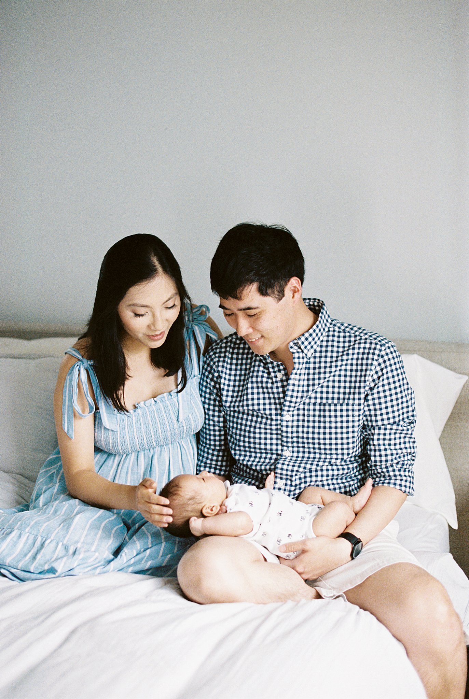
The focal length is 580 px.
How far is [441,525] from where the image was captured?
1695mm

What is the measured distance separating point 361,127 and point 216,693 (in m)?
1.82

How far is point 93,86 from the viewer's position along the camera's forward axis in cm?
232

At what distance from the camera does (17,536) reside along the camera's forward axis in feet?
4.42

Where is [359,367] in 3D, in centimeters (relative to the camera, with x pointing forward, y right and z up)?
(150, 33, -5)

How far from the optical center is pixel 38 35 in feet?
7.74

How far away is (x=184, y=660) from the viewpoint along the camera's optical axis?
0.98 meters

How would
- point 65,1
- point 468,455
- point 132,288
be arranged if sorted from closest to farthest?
point 132,288
point 468,455
point 65,1

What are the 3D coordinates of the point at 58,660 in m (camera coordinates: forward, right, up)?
(0.98, -0.30, -0.53)

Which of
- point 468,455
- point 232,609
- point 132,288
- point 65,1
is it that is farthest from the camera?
point 65,1

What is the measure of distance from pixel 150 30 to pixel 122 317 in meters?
1.34

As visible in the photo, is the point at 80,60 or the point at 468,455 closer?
the point at 468,455

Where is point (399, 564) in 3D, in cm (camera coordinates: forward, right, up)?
(129, 37, -48)

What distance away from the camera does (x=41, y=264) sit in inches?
98.1

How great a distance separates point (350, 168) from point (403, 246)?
34cm

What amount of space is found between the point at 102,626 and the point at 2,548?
15.4 inches

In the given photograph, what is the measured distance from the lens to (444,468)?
1788mm

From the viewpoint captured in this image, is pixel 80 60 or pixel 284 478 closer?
pixel 284 478

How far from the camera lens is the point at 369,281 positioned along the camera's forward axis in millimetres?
2109

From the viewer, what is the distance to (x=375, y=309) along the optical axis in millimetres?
2121

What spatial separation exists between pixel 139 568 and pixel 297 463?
1.60 ft

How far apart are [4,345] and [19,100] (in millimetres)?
1052

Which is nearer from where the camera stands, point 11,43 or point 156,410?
point 156,410
